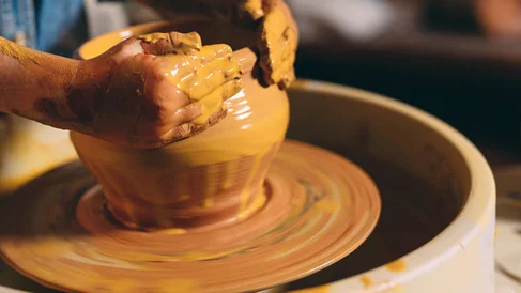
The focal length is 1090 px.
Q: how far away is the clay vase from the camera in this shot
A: 90.9 cm.
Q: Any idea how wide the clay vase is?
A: 20.4 cm.
